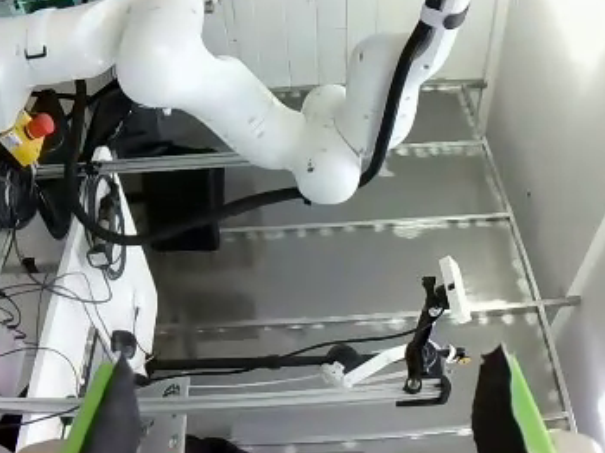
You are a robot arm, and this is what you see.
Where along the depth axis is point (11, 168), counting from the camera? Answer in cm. roughly 101.0 centimetres
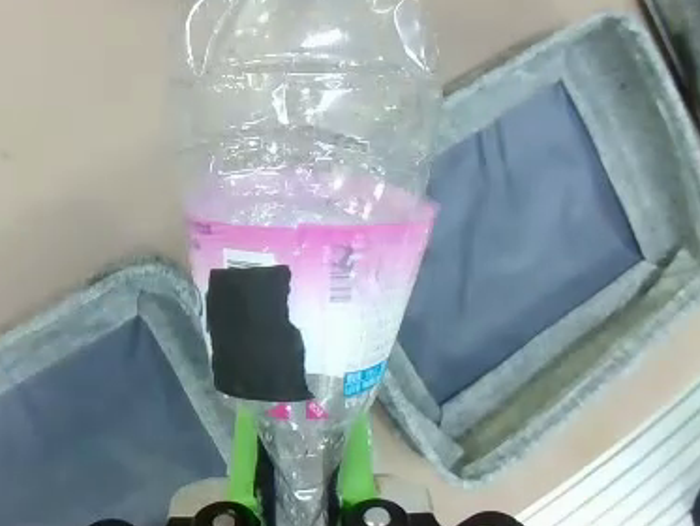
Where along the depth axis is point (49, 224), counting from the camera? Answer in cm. roughly 42.7 centimetres
